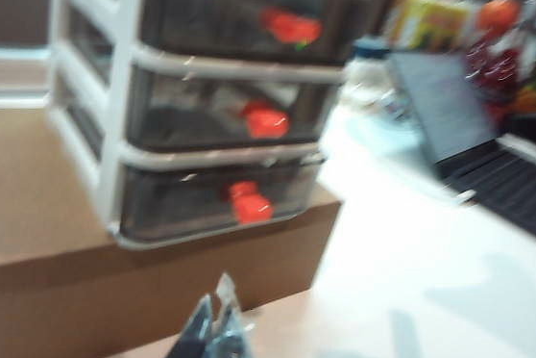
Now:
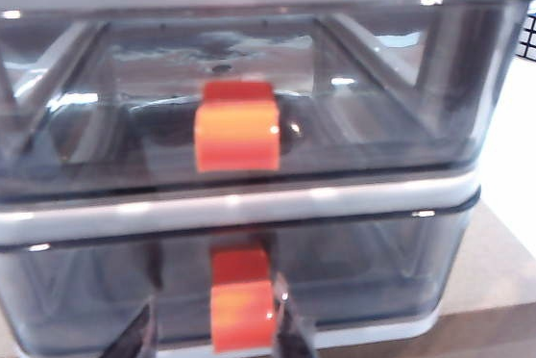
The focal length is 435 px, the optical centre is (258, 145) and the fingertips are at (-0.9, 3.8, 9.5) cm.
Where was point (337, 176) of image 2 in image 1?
[283, 143]
